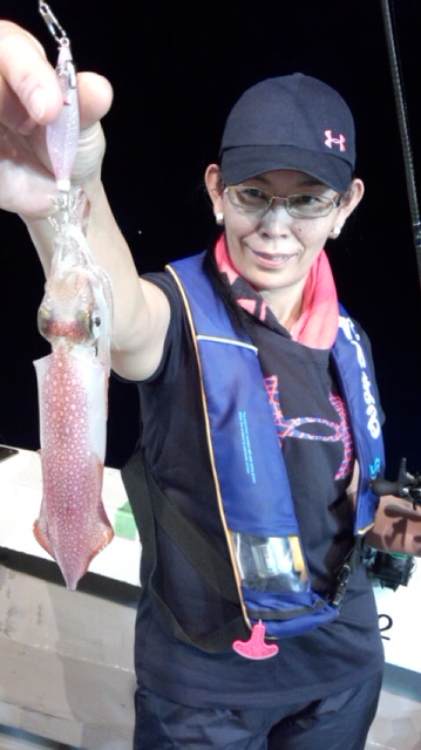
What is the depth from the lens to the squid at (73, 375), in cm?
25.5
